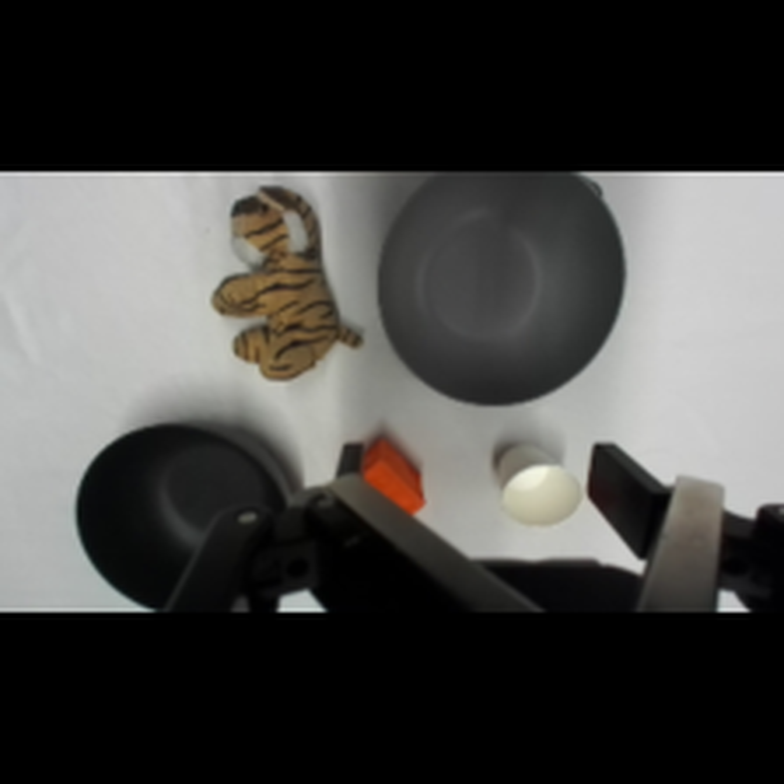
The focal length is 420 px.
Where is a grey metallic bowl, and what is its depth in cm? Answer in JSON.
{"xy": [502, 285], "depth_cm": 35.7}
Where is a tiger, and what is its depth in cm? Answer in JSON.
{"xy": [281, 295], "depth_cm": 30.4}
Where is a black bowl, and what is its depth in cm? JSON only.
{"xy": [173, 512], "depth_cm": 40.2}
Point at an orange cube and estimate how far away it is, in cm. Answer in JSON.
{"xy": [390, 474], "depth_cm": 34.8}
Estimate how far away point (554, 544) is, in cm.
42.3
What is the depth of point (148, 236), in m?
0.348
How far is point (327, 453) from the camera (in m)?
0.396
